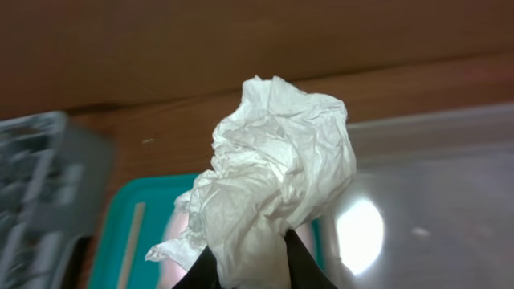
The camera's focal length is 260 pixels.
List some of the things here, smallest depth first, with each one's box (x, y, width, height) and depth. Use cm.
1. gray plastic crate: [0, 112, 113, 177]; 35.6 cm
2. beige stick: [116, 202, 29, 87]; 35.7 cm
3. teal tray: [88, 174, 236, 115]; 39.2 cm

